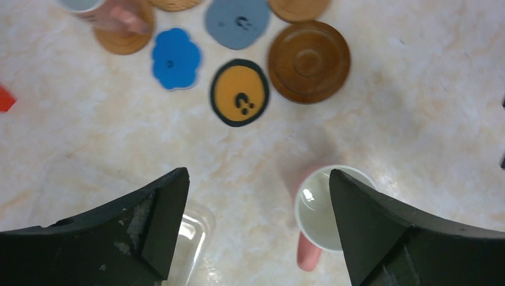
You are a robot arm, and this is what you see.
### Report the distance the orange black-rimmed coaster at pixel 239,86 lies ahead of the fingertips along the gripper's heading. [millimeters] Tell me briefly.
Approximately 202 millimetres.

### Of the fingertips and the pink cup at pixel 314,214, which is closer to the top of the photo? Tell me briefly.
The fingertips are closer to the top edge than the pink cup at pixel 314,214.

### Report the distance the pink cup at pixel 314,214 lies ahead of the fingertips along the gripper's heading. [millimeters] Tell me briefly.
Approximately 29 millimetres.

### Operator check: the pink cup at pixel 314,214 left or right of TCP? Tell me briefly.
Right, judging by the image.

